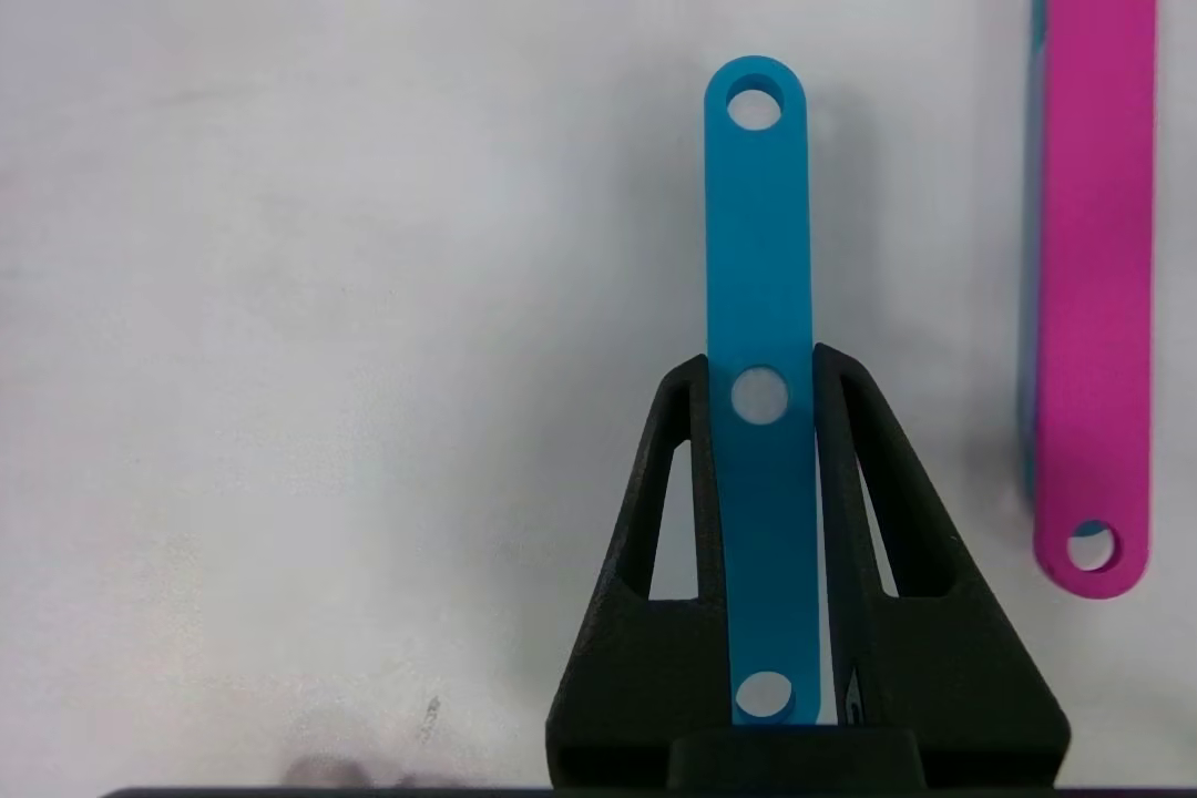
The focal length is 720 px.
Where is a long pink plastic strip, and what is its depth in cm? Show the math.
Pixel: (1101, 42)
Endpoints: (1038, 298), (1150, 299)
Apparent size = sqrt((1150 - 1038)^2 + (299 - 298)^2) = 112 px
True size ≈ 2.1 cm
Distance from the camera = focal length * true size / apparent size = 720 * 2.1 / 112 = 13.5 cm
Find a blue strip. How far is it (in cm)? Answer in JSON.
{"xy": [756, 159], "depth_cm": 12.9}
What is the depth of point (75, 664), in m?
0.140
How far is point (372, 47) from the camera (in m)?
0.156
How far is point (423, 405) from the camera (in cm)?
14.7
